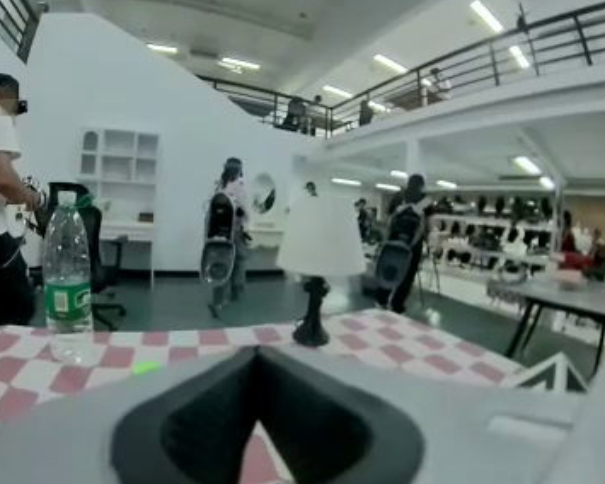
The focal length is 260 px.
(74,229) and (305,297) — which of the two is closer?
(74,229)

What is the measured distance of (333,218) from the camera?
542 mm

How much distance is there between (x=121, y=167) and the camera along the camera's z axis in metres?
2.321

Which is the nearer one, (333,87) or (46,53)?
(46,53)

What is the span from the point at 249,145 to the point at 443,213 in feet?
9.378

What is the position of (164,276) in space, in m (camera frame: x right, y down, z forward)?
(-1.686, 0.461, 2.869)

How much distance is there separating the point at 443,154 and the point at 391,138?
1.148m

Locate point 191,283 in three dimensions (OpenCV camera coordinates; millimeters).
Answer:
(-1291, 515, 2835)

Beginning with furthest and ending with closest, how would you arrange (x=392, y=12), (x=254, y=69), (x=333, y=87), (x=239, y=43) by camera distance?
(x=333, y=87) > (x=254, y=69) > (x=239, y=43) > (x=392, y=12)

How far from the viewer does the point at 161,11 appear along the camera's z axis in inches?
150.08

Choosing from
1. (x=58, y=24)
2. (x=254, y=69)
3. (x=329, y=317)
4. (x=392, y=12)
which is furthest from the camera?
(x=254, y=69)

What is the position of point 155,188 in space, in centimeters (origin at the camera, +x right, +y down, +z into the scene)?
(-163.7, -60.3, 253.9)

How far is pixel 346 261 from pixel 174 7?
6.647 m

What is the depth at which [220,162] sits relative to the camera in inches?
118.71

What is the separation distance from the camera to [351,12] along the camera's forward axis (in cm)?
411.4

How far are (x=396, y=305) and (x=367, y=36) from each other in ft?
15.745

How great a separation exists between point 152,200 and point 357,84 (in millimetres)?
6888

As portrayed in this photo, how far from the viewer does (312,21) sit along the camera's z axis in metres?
4.849

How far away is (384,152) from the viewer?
469.0cm

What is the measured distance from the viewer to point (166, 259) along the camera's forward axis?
9.229 ft

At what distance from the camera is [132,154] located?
91.98 inches

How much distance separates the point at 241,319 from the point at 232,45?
267.62 inches

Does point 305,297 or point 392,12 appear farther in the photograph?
point 392,12
